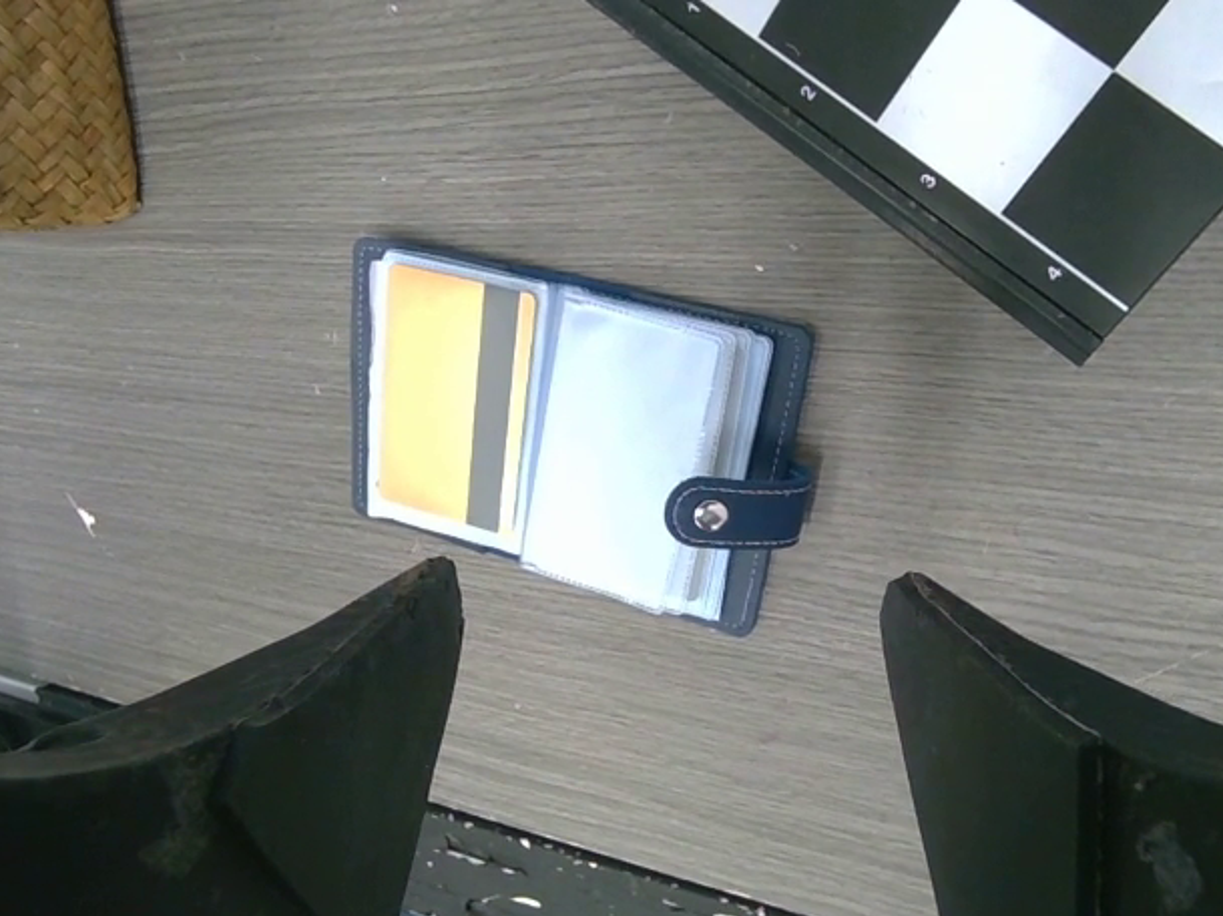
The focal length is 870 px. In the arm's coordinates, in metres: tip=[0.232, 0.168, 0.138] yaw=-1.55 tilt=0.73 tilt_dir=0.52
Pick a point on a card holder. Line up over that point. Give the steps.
Card holder: pixel (609, 382)
Where the gripper would land: (843, 446)
Error right in the image ≈ -0.072 m
Error up in the image ≈ 0.016 m
Image right, in the arm's axes = (cos(yaw), sin(yaw)) = (cos(-1.55), sin(-1.55)) = (0.021, -1.000)
Image up, in the arm's axes = (-sin(yaw), cos(yaw)) = (1.000, 0.021)
Move = error right · image right + error up · image up = -0.072 · (0.021, -1.000) + 0.016 · (1.000, 0.021) = (0.014, 0.072) m
Goal = tip + move = (0.232, 0.168) + (0.014, 0.072) = (0.246, 0.240) m
Length of the move = √(0.014² + 0.072²) = 0.073 m
Lined up to begin with (within 0.02 m)? 0.073 ≥ 0.02, so no
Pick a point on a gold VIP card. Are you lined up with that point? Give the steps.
Gold VIP card: pixel (460, 320)
Where the gripper would land: (843, 446)
Error right in the image ≈ -0.125 m
Error up in the image ≈ 0.034 m
Image right, in the arm's axes = (cos(yaw), sin(yaw)) = (cos(-1.55), sin(-1.55)) = (0.021, -1.000)
Image up, in the arm's axes = (-sin(yaw), cos(yaw)) = (1.000, 0.021)
Move = error right · image right + error up · image up = -0.125 · (0.021, -1.000) + 0.034 · (1.000, 0.021) = (0.031, 0.126) m
Goal = tip + move = (0.232, 0.168) + (0.031, 0.126) = (0.263, 0.294) m
Length of the move = √(0.031² + 0.126²) = 0.130 m
Lined up (within 0.02 m)? 0.130 ≥ 0.02, so no
